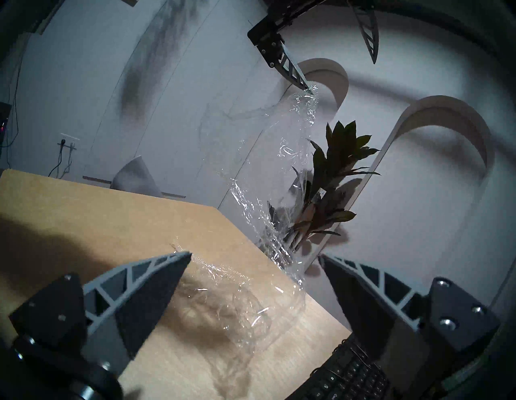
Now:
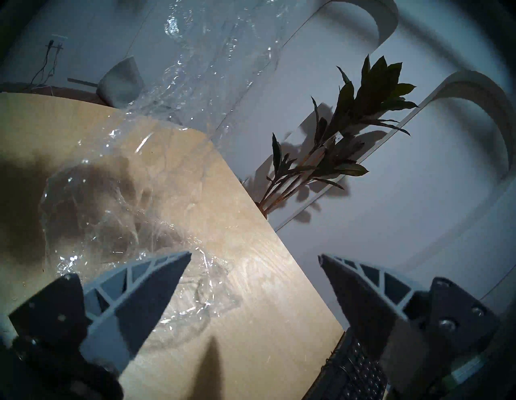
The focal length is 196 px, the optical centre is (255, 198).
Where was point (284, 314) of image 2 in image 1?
[294, 315]
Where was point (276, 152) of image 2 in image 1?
[274, 216]
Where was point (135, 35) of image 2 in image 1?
[141, 138]
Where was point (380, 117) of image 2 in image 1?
[352, 168]
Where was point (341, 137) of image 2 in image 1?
[324, 192]
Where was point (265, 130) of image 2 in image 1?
[261, 201]
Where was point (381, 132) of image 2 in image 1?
[357, 179]
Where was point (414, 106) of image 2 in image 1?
[376, 150]
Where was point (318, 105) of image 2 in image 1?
[300, 171]
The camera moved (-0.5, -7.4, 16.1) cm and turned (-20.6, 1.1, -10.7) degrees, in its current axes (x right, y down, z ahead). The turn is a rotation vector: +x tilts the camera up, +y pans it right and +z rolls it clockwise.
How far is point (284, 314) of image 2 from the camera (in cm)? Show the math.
In image 1: (294, 315)
Lens distortion: too large to triangulate
Depth by eye ~ 28.2 cm
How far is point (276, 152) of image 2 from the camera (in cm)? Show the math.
In image 1: (274, 216)
Lens distortion: small
Without the rotation = (274, 216) rotated by (20.6, -1.1, 10.7) degrees = (274, 148)
Parallax in y = 148 - 152 = -4 px, too small to triangulate
Depth by eye ~ 133.4 cm
